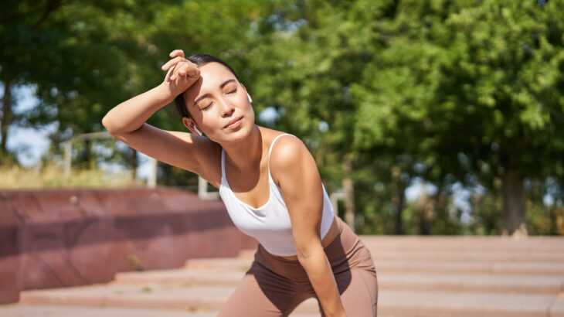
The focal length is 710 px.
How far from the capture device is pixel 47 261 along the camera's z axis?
8750mm

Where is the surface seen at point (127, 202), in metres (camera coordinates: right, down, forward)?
(-2.19, 0.62, 10.13)

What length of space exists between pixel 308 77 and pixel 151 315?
14.7m

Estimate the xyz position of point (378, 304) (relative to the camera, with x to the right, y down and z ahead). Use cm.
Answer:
(94, 141, 689)

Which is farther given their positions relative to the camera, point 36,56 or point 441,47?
point 441,47

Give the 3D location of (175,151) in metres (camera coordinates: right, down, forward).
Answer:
(-0.44, -0.03, 2.93)

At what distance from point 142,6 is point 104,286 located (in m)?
9.01

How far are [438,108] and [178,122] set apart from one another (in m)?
8.21

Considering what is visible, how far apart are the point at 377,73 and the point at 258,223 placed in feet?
55.4

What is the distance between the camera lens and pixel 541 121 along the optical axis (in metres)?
15.4

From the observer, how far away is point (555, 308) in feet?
20.9

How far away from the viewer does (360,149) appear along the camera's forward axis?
21.3m

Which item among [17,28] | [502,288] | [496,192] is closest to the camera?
[502,288]

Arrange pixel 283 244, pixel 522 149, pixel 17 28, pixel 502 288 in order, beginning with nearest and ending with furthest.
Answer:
pixel 283 244, pixel 502 288, pixel 17 28, pixel 522 149

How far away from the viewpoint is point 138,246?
10.2 metres

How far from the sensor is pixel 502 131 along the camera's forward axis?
18.1m

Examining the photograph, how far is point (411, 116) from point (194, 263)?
874cm

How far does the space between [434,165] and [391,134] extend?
12.2ft

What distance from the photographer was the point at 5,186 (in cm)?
991

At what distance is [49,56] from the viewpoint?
47.4 ft

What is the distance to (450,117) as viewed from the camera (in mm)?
18156

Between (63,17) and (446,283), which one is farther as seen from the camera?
(63,17)

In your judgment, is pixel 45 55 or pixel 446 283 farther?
pixel 45 55
